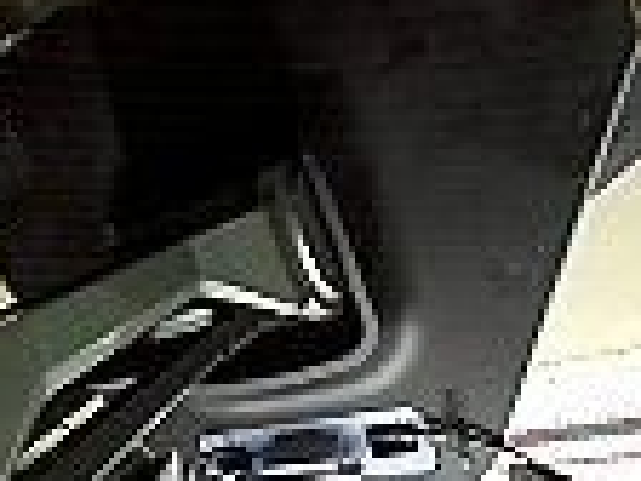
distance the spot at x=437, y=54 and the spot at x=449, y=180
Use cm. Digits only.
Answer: 9.3
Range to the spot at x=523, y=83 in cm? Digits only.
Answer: 37.5
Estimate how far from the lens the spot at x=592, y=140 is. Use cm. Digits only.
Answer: 36.7
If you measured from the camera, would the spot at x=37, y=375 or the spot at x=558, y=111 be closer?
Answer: spot at x=37, y=375
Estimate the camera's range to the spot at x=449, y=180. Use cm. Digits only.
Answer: 40.0
